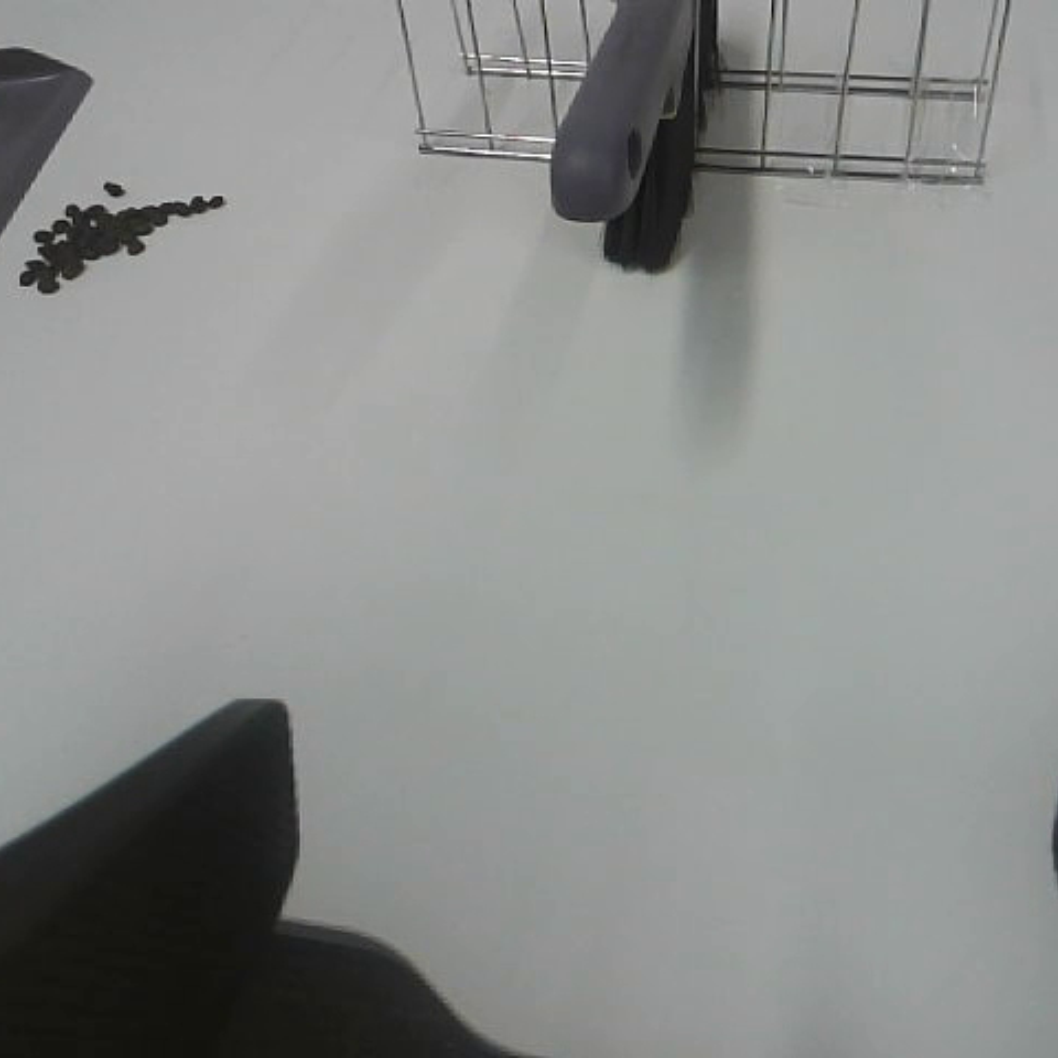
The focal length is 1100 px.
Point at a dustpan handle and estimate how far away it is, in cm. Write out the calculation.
Pixel: (635, 71)
Opposite edges: (580, 87), (657, 121)
Size in the image = √((657 − 580)² + (121 − 87)²) = 84 px
Real size ≈ 2.8 cm
Distance = focal length × real size ÷ size in the image = 1100 × 2.8 ÷ 84 = 36.7 cm
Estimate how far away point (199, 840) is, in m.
0.092
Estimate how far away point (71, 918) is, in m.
0.078
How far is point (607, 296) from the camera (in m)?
0.521
